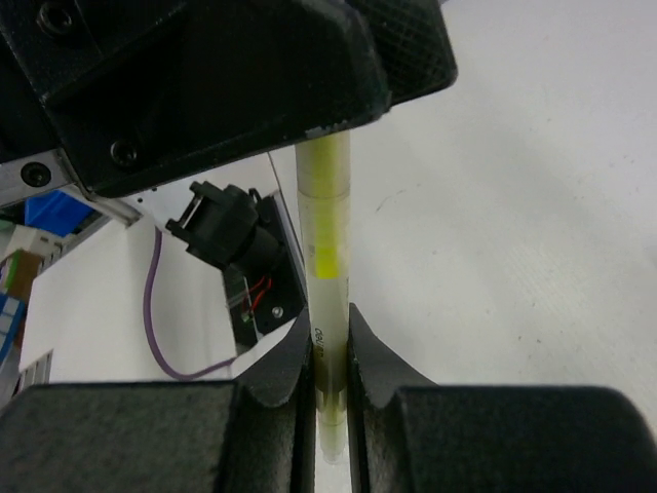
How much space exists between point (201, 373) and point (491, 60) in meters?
0.540

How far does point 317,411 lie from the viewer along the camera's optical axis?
12.0 cm

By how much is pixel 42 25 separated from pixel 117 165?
0.030 m

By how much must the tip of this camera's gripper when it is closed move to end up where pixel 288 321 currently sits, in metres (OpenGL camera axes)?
(-0.055, -0.064, -0.329)

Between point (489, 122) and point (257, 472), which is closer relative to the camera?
point (257, 472)

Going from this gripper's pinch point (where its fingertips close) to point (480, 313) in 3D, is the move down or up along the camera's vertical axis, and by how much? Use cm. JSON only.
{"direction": "down", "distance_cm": 4.0}

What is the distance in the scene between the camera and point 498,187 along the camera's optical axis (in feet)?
1.403

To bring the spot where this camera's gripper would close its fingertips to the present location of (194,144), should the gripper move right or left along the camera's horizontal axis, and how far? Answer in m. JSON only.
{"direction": "left", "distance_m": 0.026}

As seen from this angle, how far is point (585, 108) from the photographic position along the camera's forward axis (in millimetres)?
416

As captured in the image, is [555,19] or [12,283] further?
[12,283]

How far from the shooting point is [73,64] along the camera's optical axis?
85mm

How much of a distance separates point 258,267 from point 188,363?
0.167m

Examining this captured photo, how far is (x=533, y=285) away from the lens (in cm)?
37.1

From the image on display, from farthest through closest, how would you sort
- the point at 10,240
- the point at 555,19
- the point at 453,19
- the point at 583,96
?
the point at 10,240 > the point at 453,19 > the point at 555,19 > the point at 583,96

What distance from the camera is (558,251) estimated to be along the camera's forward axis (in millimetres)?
372

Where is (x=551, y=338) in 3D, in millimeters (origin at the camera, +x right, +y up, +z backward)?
(186, -74, -346)

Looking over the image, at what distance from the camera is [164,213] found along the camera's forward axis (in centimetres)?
40.7

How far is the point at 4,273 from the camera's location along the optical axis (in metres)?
2.122

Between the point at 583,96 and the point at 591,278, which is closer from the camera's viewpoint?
the point at 591,278

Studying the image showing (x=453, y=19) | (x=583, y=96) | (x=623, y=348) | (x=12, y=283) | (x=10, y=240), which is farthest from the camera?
(x=10, y=240)

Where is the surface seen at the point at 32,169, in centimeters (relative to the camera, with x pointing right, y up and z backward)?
(-7.3, 2.0, -9.5)

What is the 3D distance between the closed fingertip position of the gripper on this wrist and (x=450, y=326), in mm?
273

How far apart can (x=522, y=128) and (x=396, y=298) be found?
0.764 feet

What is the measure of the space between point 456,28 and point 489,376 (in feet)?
1.532

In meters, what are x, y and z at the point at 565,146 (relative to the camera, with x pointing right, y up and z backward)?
(0.235, 0.109, -0.411)

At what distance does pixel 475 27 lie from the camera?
539 millimetres

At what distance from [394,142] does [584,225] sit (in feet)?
0.814
